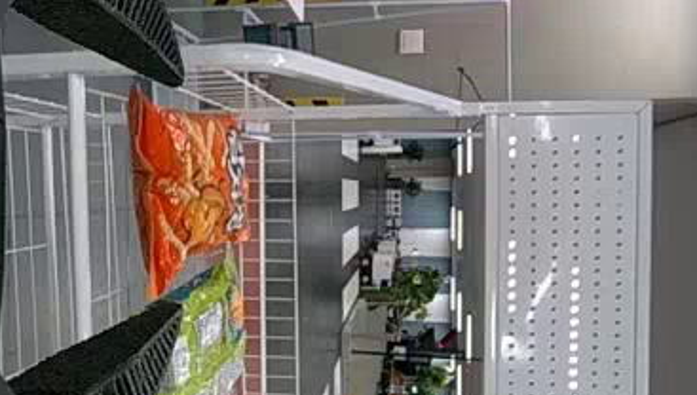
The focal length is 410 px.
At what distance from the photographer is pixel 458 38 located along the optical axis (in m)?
2.095

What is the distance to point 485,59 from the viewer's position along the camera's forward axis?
6.827ft

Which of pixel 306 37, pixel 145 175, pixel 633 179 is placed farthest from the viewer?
pixel 306 37

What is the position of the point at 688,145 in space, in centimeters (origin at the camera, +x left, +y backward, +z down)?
(-189.6, -226.3, -29.2)

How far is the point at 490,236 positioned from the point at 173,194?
1.240 ft

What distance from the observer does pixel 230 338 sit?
0.460m

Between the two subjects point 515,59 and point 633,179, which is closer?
point 633,179

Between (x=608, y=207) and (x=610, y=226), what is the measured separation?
0.024 meters

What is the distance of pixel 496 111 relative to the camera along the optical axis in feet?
1.654

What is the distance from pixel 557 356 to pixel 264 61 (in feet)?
1.709

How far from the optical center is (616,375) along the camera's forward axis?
54.7 cm

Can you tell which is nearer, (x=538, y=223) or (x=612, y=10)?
(x=538, y=223)

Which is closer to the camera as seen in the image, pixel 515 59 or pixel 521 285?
pixel 521 285

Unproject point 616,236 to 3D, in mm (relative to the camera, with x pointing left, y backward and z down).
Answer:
(-333, -507, 49)

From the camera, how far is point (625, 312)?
1.721 ft

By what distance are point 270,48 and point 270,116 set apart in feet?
0.842

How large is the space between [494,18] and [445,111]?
1867 millimetres

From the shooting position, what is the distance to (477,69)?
2.095 metres

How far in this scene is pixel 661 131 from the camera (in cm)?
251.0

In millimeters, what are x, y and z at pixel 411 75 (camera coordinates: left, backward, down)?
(-330, -2158, -645)

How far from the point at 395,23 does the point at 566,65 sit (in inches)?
34.67

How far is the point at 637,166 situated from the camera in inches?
19.45

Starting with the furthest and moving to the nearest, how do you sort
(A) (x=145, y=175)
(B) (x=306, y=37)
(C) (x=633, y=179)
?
(B) (x=306, y=37), (C) (x=633, y=179), (A) (x=145, y=175)
